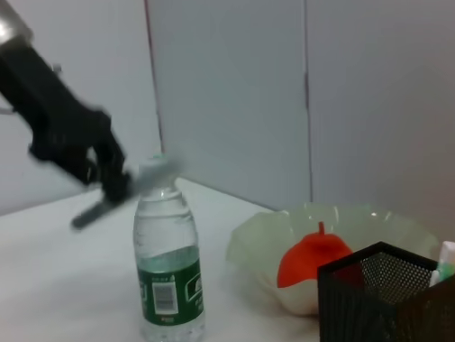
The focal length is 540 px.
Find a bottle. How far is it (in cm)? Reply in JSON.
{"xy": [168, 276], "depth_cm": 48.6}
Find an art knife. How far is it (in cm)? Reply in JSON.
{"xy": [132, 189], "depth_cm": 49.7}
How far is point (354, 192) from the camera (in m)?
0.685
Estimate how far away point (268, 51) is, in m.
0.759
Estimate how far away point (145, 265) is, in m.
0.491
